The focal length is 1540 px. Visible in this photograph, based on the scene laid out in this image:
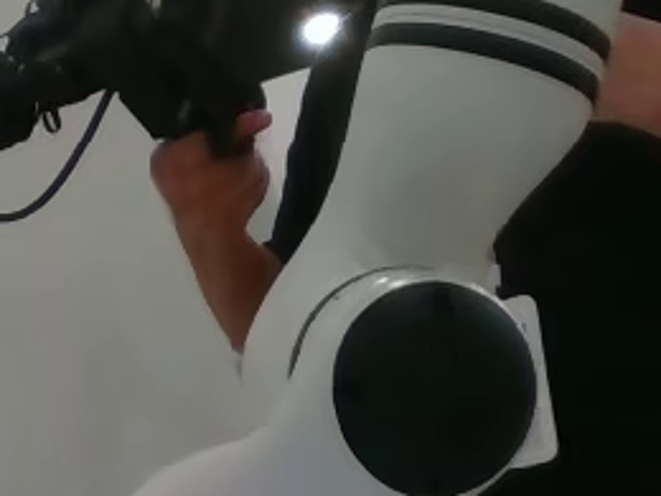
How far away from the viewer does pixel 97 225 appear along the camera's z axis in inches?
75.70

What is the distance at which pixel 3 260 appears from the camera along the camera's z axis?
1879 millimetres

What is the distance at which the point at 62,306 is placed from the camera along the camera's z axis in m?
1.889

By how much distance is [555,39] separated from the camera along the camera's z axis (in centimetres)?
51.9

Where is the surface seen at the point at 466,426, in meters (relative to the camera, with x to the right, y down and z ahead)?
(0.041, 0.054, 0.481)

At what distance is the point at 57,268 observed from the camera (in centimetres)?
189.7

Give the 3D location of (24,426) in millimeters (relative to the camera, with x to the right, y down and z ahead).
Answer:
(-369, 217, 1847)

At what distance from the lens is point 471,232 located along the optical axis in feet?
1.739

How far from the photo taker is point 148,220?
1.943 m

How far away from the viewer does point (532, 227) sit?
965 millimetres

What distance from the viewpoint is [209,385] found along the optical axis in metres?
1.930

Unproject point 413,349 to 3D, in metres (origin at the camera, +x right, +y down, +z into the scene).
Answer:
(0.025, 0.031, 0.482)
